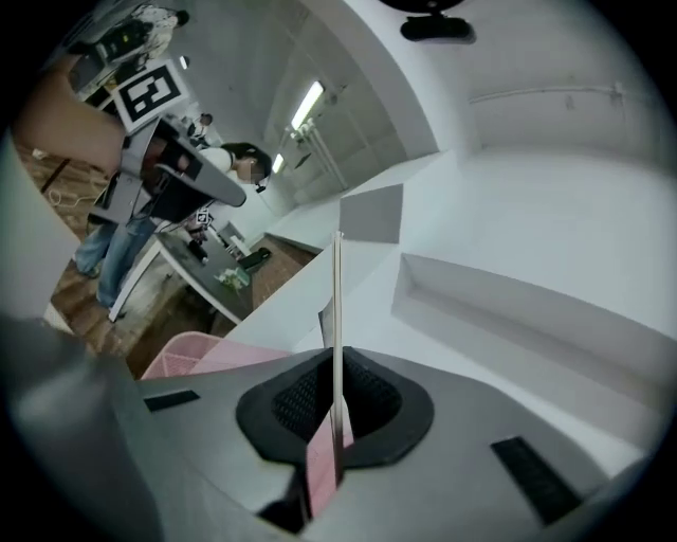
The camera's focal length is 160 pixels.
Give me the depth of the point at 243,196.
Roughly 167 mm from the viewpoint.

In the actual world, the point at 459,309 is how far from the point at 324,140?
Looks like 3604 mm.

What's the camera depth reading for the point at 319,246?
Depth: 1080 mm.

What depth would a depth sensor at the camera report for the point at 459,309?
415 mm, roughly.

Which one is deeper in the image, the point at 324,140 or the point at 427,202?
The point at 324,140 is farther.

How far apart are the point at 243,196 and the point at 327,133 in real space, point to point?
Best guess: 3427 mm.

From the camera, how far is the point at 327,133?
It's about 2510 mm away.

